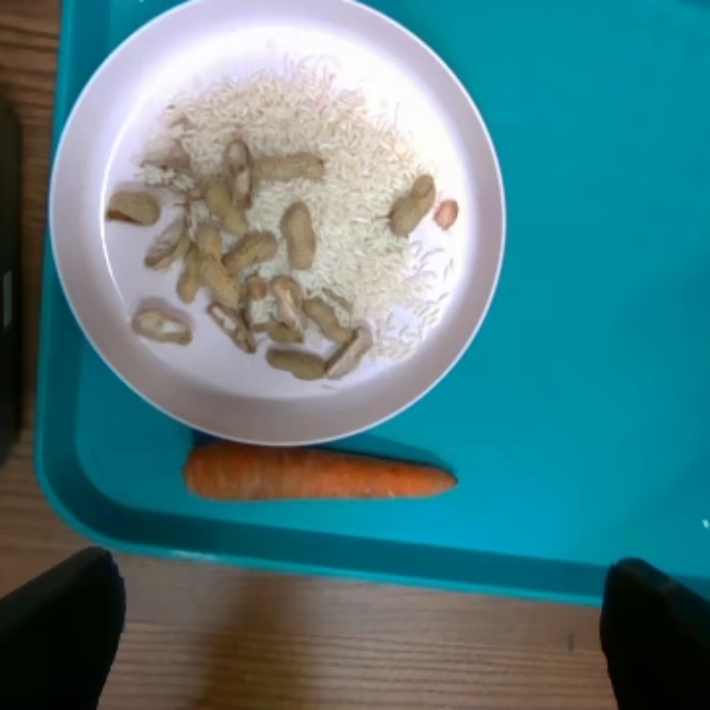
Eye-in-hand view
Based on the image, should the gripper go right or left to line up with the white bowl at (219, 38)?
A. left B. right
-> A
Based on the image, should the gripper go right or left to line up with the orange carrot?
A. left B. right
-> A
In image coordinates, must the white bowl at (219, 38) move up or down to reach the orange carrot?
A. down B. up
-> A
